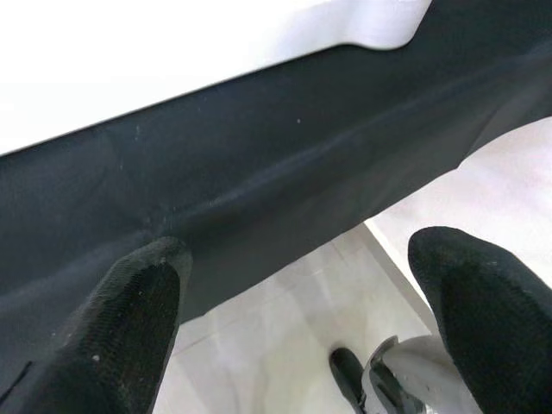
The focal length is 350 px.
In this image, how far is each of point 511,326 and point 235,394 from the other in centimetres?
76.3

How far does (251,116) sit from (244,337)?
0.66m

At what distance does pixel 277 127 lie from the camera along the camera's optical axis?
21.3 cm

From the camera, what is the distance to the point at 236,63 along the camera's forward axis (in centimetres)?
21.2

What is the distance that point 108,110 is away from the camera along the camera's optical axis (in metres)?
0.19

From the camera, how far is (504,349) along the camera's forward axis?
65 millimetres

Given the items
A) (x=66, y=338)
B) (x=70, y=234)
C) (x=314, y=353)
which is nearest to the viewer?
(x=66, y=338)

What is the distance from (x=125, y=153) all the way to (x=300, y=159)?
0.10 metres

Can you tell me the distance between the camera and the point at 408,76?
0.797 ft

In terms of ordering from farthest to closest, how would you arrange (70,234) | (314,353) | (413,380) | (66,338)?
(314,353) → (413,380) → (70,234) → (66,338)

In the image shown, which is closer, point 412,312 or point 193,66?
point 193,66

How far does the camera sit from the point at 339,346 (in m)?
0.78

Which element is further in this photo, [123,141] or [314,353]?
[314,353]

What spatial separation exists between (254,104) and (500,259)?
0.17 metres

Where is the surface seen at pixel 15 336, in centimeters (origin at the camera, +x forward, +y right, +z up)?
(16.5, -12.7, -6.3)

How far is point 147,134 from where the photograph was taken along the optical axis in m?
0.20

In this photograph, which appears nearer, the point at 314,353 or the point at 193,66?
the point at 193,66

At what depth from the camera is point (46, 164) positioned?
0.19 m

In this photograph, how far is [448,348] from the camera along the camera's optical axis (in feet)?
0.27

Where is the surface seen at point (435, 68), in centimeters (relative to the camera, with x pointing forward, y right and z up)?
(24.8, 11.2, 9.8)

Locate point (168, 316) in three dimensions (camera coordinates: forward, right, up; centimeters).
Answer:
(8.0, -2.6, -2.6)

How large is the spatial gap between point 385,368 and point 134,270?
455 millimetres

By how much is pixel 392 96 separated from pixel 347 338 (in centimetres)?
68.1
